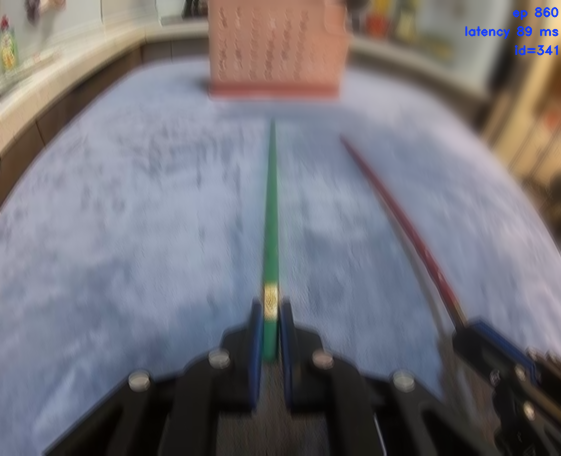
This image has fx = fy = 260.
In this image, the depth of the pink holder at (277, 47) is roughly 26 cm.
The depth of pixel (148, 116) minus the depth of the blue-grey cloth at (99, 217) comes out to 10 cm.
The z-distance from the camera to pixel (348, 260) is 16 cm.
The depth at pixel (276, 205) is 18 cm.
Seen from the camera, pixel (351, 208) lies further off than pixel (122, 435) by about 15 cm.
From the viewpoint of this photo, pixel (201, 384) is 6 cm away.
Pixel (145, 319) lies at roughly 12 cm from the camera.
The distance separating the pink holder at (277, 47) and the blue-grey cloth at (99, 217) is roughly 27 cm.
